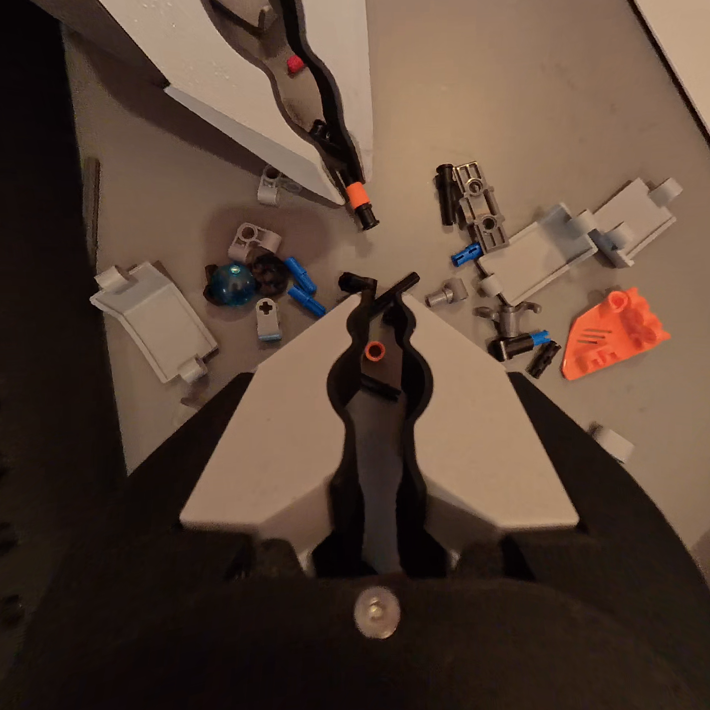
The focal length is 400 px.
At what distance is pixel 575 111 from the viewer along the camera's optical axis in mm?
165

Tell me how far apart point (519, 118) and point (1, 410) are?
0.728 ft

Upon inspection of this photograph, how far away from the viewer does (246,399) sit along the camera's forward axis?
0.292 feet

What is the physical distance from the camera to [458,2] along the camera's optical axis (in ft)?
0.555

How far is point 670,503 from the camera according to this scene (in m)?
0.153

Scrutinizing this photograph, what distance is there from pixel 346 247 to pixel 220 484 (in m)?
0.114

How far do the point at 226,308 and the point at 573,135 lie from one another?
0.543 feet

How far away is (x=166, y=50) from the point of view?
0.327 ft

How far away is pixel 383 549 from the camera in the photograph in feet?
0.506

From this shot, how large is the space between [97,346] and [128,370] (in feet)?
0.043

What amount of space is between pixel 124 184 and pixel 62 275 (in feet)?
0.147

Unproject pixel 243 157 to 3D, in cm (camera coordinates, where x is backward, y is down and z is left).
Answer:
(-16.6, -8.2, 4.5)

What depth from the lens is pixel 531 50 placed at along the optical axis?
16.7 cm

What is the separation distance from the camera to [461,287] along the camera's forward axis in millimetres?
154

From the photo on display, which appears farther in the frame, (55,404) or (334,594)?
(55,404)

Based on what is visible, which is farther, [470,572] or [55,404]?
[55,404]

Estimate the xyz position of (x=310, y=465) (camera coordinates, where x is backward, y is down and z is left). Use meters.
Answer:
(-0.074, 0.020, 0.007)

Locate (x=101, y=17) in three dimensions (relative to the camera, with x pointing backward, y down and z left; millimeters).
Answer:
(-93, -78, 57)

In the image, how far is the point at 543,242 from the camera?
159 mm

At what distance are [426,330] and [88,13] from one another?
10.8 centimetres
